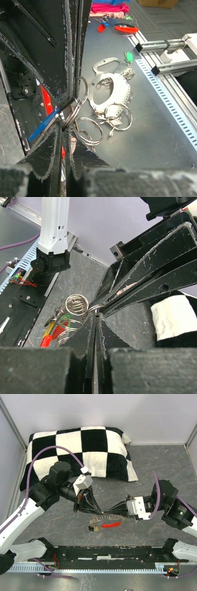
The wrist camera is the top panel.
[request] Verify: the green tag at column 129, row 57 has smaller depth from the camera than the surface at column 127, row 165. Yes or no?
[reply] No.
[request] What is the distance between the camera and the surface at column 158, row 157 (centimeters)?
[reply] 58.3 centimeters.
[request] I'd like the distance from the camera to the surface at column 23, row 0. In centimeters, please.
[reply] 12.6 centimeters.
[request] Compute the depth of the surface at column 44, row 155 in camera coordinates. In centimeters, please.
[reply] 8.5 centimeters.
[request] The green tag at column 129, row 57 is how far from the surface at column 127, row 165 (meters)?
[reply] 0.388 meters.
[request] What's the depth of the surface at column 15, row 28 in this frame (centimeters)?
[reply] 13.5 centimeters.
